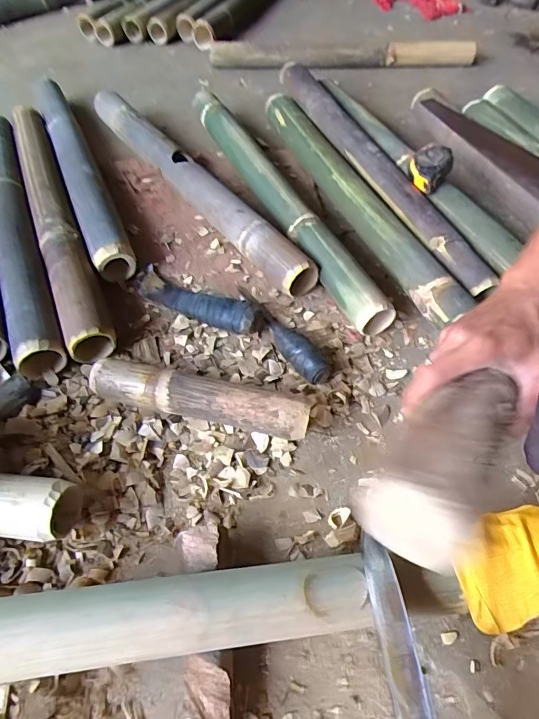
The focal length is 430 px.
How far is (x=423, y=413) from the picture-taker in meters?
0.317

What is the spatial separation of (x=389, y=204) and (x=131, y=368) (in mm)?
447

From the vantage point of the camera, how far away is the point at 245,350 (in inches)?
22.49

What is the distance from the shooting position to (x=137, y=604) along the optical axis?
0.334 meters

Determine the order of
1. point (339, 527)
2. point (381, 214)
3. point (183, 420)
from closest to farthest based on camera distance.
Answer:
point (339, 527)
point (183, 420)
point (381, 214)

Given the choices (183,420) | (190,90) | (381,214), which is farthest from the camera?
(190,90)

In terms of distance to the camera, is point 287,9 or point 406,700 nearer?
point 406,700

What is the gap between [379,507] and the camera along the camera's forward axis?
27.2cm

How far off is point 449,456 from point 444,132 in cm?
72.0

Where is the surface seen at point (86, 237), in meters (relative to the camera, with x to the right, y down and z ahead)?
(-0.268, -0.179, 0.635)

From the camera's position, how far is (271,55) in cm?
105.2

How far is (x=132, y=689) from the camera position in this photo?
14.67 inches

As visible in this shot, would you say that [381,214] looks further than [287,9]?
No

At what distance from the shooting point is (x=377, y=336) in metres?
0.580

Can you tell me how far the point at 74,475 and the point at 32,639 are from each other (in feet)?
0.562

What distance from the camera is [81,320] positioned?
52.1cm

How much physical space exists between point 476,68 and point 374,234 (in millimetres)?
668

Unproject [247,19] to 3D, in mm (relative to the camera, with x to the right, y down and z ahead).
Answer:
(-65, -1021, 1302)

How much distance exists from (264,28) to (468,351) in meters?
1.224

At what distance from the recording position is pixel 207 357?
559mm

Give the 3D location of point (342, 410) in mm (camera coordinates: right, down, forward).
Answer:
(86, 61, 517)

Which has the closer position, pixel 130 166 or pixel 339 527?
pixel 339 527

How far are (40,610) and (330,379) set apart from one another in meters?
0.366
